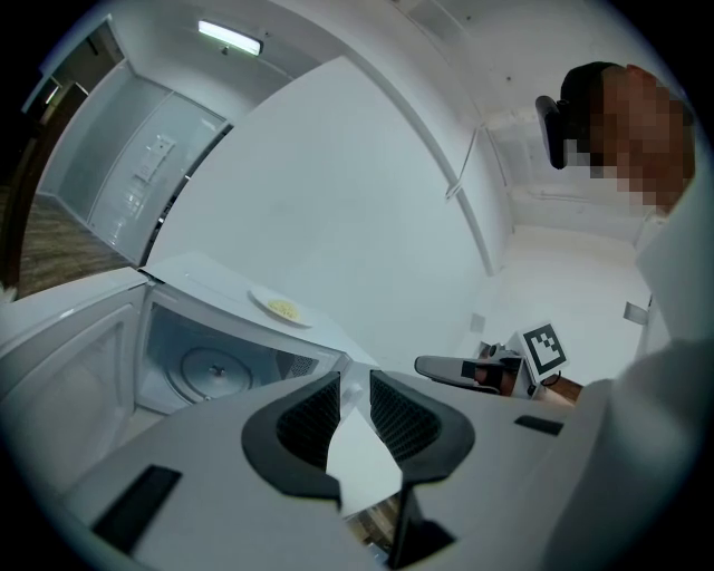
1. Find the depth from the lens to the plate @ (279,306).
0.313 m
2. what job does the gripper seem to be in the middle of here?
It looks like food is being heated up, or is about to be, in the open appliance.
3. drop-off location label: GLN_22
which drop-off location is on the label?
The drop-off location is GLN_22.
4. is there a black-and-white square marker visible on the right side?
Yes, there's a black-and-white square marker on the right.
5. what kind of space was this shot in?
It's an indoor space with plain white walls and a wood-look floor.
